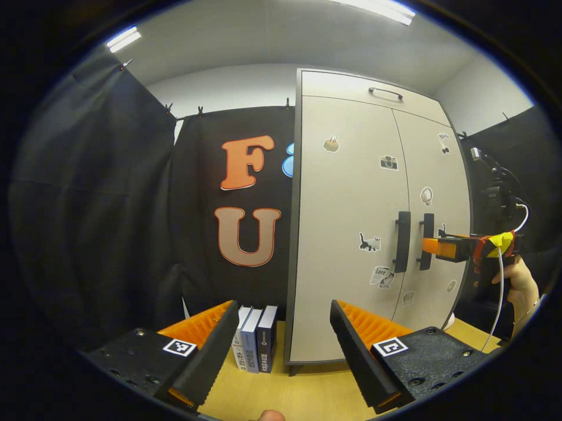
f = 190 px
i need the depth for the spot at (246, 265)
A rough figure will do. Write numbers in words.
Thirty-six inches

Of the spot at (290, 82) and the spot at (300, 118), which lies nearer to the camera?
The spot at (300, 118)

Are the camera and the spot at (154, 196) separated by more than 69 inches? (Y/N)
N

